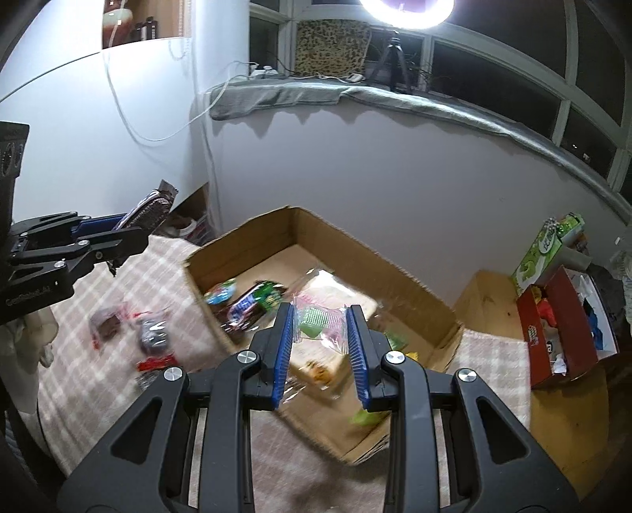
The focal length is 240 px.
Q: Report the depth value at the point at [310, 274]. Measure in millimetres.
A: 258 mm, roughly.
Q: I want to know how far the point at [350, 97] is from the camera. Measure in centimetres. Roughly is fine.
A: It's roughly 47 cm from the lens.
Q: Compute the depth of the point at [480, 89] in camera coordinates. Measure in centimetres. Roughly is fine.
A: About 83 cm from the camera.
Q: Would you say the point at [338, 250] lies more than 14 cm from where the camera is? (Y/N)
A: Y
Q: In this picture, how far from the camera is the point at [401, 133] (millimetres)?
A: 505 mm from the camera.
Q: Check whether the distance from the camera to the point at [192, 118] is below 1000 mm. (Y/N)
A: Y
